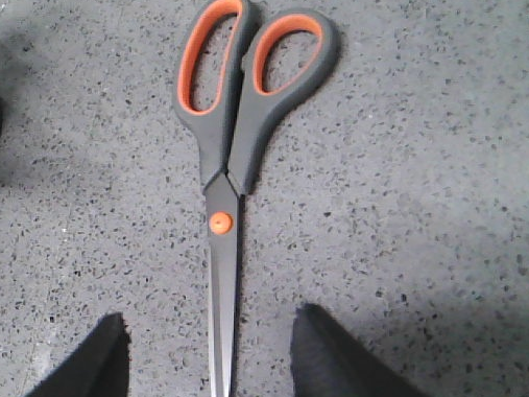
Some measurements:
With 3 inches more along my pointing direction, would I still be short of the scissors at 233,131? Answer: Yep.
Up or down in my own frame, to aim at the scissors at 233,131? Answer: Up.
